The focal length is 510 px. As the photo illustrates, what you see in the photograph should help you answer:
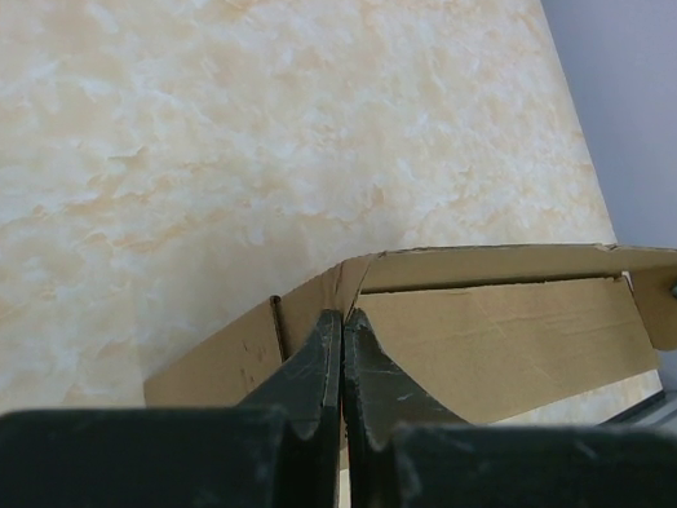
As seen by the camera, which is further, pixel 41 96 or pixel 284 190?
pixel 284 190

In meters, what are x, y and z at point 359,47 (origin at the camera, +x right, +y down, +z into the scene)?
(0.021, -0.207, 0.507)

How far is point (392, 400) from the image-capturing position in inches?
3.27

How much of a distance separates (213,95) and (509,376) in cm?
30.2

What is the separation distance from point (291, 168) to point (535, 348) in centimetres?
25.0

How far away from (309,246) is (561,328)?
20.9 centimetres

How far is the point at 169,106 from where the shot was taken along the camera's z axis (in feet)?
1.218

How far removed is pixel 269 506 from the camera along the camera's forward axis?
0.035 m

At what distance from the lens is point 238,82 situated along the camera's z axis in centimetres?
41.1

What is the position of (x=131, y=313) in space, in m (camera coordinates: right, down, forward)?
(-0.131, 0.038, 0.318)

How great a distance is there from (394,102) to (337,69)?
71mm

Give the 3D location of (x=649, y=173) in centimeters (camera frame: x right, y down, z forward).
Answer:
(45.0, -11.6, 72.2)

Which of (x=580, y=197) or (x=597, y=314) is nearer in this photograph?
(x=597, y=314)

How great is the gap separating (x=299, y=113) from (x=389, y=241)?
5.45 inches

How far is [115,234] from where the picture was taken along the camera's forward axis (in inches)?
12.82

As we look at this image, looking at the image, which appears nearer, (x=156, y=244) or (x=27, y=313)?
(x=27, y=313)

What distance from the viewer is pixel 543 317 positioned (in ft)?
0.831

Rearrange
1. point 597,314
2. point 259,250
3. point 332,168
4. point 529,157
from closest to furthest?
point 597,314
point 259,250
point 332,168
point 529,157

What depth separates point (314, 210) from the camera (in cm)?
42.1

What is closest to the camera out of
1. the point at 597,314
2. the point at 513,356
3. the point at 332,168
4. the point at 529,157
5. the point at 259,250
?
the point at 513,356

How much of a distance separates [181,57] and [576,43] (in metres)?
0.672

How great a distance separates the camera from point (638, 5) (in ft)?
2.363

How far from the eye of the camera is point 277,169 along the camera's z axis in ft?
1.346
